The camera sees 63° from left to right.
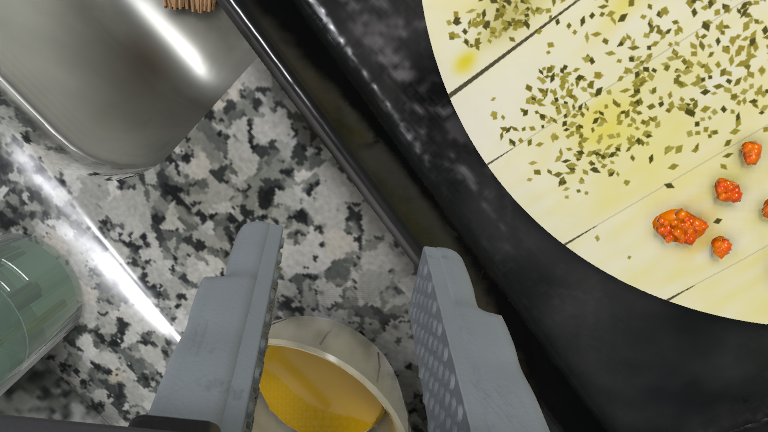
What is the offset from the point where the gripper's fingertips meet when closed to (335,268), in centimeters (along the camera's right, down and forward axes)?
(-1.3, 1.1, 12.9)

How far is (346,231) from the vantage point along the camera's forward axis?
28.5cm

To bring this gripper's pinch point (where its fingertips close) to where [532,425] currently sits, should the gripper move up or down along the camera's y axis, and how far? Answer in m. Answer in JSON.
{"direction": "down", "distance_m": 0.021}

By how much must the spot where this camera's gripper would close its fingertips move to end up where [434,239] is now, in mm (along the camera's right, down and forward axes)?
(29, -4, 86)

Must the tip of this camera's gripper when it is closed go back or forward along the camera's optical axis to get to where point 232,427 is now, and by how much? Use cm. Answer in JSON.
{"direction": "back", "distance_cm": 7.1}

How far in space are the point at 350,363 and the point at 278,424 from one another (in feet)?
0.312

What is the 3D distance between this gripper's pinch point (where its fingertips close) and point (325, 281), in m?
0.135

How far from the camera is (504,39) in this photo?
0.773 ft

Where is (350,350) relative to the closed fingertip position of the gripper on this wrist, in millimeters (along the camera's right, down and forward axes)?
(-4, 40, 88)

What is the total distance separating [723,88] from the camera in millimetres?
225

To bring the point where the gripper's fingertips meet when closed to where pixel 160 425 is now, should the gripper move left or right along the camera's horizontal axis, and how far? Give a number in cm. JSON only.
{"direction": "left", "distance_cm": 2.1}

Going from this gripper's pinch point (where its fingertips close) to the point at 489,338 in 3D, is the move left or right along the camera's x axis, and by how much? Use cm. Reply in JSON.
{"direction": "right", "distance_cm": 3.1}

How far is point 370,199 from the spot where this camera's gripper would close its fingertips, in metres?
0.077

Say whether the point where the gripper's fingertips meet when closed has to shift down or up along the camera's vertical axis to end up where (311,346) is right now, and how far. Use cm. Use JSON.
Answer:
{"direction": "down", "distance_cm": 3.6}

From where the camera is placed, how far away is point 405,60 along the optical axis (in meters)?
0.250

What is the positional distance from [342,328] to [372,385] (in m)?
0.039

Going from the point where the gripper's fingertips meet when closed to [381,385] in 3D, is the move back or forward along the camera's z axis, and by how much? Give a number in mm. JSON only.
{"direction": "forward", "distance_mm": 82}

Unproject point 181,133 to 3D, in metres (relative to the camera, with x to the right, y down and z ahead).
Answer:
(-0.119, -0.049, 0.370)

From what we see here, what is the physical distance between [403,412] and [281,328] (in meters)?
0.060

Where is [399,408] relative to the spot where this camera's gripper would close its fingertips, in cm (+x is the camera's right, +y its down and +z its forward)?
(1.5, 6.3, 8.6)
